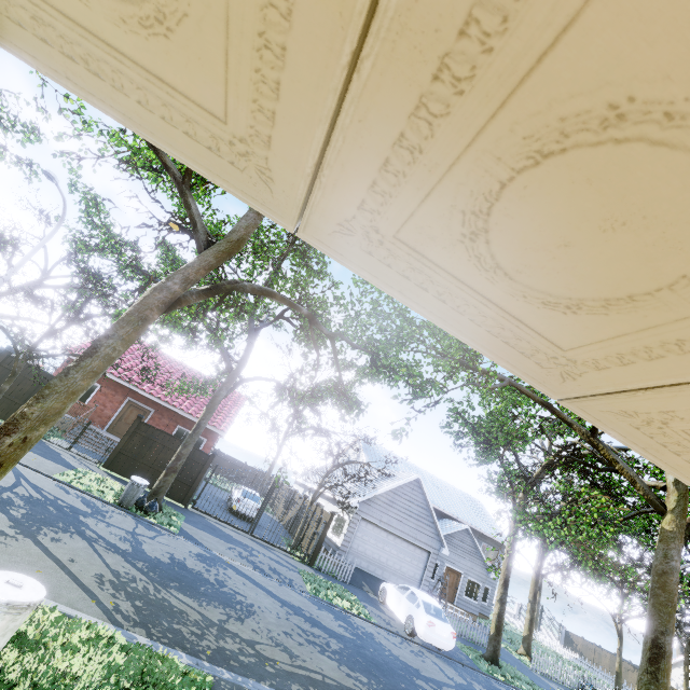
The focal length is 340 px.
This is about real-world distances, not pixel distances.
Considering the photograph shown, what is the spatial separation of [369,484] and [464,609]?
42.8 feet

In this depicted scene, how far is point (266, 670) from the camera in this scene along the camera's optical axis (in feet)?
22.0

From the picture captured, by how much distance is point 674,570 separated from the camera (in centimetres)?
723

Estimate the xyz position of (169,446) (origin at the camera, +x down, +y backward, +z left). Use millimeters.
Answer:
(4794, -16234, 8244)

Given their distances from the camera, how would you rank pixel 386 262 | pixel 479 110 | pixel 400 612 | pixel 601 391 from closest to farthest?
1. pixel 479 110
2. pixel 386 262
3. pixel 601 391
4. pixel 400 612

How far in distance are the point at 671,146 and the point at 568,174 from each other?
119 millimetres

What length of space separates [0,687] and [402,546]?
20.1 m

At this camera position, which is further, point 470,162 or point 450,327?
point 450,327

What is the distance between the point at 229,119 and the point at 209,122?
0.21 feet

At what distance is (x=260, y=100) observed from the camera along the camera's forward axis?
68cm

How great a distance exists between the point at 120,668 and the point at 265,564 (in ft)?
31.9

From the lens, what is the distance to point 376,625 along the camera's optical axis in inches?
524

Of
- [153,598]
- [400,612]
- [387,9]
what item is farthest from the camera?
[400,612]

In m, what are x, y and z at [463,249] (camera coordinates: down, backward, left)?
(-0.21, -0.78, -0.27)

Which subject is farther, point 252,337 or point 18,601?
point 252,337

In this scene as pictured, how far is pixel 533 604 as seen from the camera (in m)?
22.2

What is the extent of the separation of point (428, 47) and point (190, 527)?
16089mm

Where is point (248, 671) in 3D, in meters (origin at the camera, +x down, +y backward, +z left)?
(6.05, -6.40, 1.79)

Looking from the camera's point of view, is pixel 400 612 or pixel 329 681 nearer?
pixel 329 681

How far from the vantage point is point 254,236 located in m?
17.1

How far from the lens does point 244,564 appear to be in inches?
494

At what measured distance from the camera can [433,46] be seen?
488 mm

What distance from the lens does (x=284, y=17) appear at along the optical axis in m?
0.54
